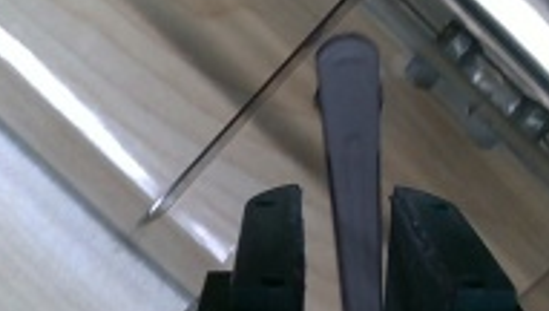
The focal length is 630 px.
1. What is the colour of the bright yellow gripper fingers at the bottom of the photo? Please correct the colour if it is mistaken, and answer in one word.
Black
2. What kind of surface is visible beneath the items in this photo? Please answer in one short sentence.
The surface is light brown with a wood-like grain.
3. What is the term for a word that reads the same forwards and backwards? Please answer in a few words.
A palindrome
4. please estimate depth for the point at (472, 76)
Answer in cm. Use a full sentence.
The camera is separated from the point at (472, 76) by 20.3cm.
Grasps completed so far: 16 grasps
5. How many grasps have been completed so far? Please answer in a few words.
16 grasps
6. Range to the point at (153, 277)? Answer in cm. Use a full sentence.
The z-distance from the camera to the point at (153, 277) is 21.3cm.
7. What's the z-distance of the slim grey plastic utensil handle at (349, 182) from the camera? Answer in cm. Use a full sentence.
The distance between the lens and the slim grey plastic utensil handle at (349, 182) is 9.4cm.
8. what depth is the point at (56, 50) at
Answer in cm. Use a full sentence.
The distance between the lens and the point at (56, 50) is 21.2cm.
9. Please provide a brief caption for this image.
Close-up view between two gripper fingers
